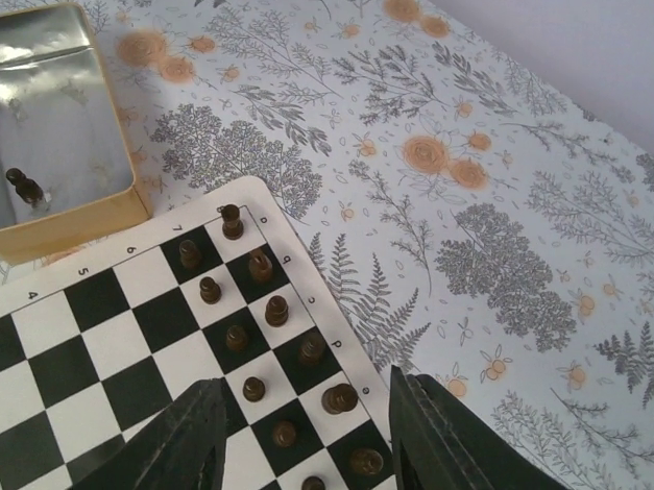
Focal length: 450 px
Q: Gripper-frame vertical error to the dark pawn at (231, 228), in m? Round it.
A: 0.06 down
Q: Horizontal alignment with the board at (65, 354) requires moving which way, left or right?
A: left
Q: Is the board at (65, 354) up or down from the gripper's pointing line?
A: down
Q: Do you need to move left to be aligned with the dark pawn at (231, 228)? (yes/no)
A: yes
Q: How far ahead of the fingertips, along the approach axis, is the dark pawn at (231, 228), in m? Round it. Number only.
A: 0.24
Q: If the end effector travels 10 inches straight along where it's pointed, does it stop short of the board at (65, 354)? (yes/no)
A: no
